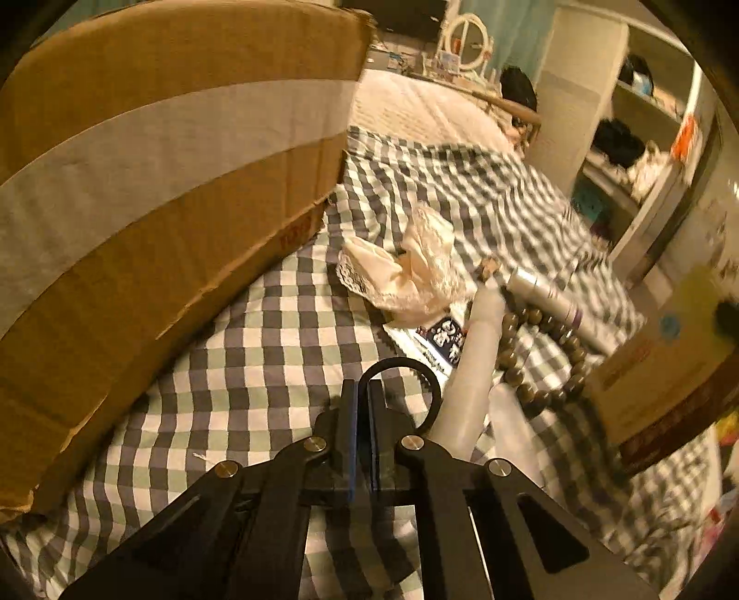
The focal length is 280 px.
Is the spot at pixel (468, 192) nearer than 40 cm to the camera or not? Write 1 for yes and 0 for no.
1

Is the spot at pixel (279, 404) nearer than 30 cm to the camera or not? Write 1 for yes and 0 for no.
1

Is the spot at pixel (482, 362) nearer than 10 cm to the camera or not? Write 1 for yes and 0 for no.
0

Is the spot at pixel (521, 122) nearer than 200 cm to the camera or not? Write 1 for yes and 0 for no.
1

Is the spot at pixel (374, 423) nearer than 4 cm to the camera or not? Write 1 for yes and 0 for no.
0

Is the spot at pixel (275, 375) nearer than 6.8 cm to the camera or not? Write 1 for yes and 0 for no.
0

